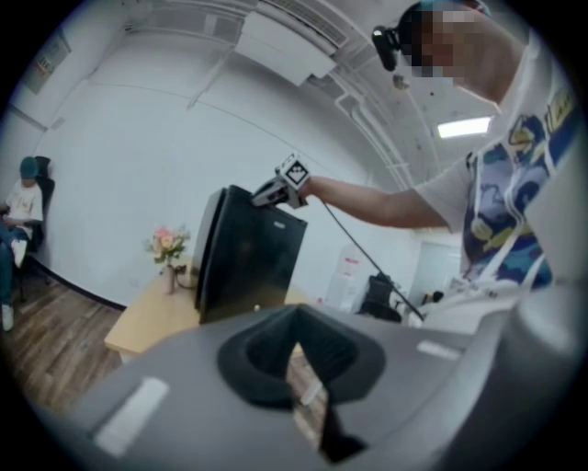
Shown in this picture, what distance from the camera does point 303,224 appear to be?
0.66 m

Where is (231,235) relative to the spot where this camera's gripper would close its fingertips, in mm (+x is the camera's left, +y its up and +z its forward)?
(216, 52, 318)

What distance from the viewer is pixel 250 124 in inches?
44.19

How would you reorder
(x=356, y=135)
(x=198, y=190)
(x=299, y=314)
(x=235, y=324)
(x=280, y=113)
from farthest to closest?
1. (x=356, y=135)
2. (x=280, y=113)
3. (x=198, y=190)
4. (x=299, y=314)
5. (x=235, y=324)

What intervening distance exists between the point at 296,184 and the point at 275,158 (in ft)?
3.78

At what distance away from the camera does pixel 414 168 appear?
2066mm

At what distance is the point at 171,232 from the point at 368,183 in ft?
8.49

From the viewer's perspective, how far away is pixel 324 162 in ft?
5.31

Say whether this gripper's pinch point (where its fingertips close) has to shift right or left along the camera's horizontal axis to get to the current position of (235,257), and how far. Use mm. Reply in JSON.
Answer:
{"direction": "left", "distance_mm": 214}

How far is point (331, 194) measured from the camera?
391 mm

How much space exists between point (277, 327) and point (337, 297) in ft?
6.13

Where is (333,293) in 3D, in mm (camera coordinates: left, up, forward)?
(-503, -789, 1752)

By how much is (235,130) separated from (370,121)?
4.953ft

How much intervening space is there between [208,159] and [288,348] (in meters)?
1.40

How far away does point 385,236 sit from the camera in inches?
101.49

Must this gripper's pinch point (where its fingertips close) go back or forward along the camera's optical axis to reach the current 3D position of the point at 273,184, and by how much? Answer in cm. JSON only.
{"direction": "forward", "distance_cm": 29.0}

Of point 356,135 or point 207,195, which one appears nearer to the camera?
point 207,195

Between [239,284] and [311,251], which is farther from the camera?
[311,251]

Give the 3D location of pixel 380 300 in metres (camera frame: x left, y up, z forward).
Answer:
(-1.528, -1.166, 2.127)

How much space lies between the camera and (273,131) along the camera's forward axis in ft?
4.09

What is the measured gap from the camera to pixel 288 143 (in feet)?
4.42

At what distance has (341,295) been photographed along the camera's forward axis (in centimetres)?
167.3

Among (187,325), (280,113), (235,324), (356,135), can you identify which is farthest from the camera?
(356,135)

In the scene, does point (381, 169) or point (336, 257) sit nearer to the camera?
point (336, 257)

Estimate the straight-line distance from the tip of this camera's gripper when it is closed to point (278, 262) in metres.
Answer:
0.49

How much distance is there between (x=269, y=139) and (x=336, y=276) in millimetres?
1846

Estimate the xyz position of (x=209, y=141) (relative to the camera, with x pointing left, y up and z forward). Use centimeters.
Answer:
(76.2, 83.9, 97.3)
